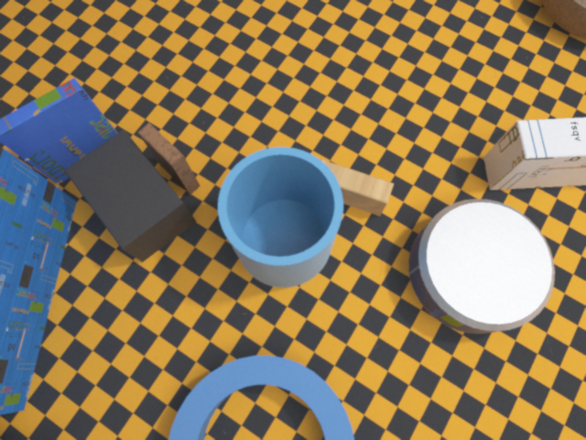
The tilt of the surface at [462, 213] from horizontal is 0 deg.
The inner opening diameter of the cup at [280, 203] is 6cm.
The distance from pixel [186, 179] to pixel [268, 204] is 6cm.
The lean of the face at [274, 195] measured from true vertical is 1 deg.
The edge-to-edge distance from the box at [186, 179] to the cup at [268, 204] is 4cm.
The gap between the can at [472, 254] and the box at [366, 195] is 3cm.
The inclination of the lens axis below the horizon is 72 deg.
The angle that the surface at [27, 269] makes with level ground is 90 deg.
